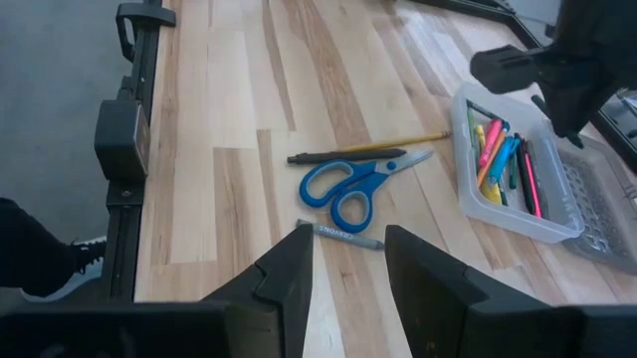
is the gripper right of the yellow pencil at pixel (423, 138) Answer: no
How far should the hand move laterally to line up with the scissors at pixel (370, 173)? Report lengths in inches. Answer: right 1.7 in
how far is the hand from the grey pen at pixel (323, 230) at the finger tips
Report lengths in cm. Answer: roughly 18.0 cm
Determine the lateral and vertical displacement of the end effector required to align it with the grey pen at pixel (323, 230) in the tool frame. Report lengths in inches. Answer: left 0.3 in / down 3.4 in
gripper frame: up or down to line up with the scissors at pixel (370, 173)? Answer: down
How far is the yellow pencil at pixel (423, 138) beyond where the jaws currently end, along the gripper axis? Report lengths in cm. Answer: roughly 30.6 cm
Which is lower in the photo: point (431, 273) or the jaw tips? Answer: point (431, 273)
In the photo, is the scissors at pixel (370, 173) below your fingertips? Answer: no
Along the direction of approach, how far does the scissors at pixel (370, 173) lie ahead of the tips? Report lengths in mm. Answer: roughly 225 mm
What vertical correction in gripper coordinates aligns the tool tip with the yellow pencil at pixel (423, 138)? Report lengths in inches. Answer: down 1.5 in
